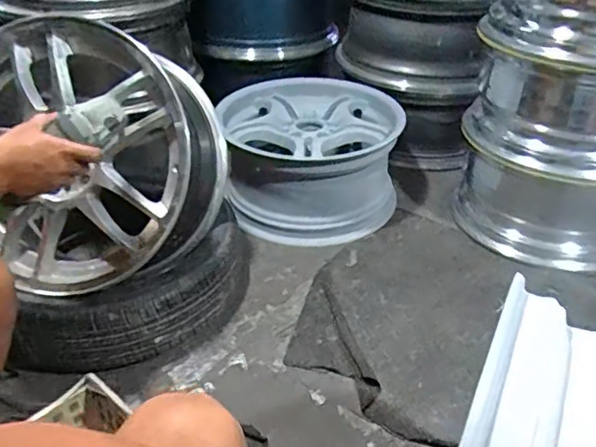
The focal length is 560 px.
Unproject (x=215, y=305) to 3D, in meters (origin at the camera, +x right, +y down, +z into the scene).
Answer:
(-0.155, 0.155, 1.061)

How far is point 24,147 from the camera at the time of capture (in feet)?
2.405

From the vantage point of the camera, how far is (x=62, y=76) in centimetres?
106.6

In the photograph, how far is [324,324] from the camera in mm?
1095

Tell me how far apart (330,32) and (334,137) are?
0.576 meters

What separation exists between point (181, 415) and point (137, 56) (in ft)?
2.468

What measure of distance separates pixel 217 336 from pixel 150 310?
15.7cm

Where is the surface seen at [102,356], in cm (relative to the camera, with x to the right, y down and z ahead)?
(-33.4, 22.8, 97.4)

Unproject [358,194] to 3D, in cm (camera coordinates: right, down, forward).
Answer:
(14.4, -6.9, 132.9)

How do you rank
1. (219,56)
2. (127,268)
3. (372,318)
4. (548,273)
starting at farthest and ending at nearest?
(219,56)
(548,273)
(372,318)
(127,268)

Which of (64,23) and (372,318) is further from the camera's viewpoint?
(372,318)

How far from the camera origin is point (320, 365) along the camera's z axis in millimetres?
1011

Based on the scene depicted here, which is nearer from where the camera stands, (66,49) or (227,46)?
(66,49)

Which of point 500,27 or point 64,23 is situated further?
point 500,27

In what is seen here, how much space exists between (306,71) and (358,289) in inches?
36.99

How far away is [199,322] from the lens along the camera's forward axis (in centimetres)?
102.7

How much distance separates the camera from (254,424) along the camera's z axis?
90.6 cm

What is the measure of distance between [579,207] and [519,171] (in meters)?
0.153

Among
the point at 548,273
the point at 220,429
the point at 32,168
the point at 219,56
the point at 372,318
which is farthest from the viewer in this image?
the point at 219,56

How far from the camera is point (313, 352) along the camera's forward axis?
103.7 centimetres

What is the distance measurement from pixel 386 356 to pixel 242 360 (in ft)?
0.874

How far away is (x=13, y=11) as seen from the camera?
4.317 ft

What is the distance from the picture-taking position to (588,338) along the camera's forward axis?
53.6 centimetres
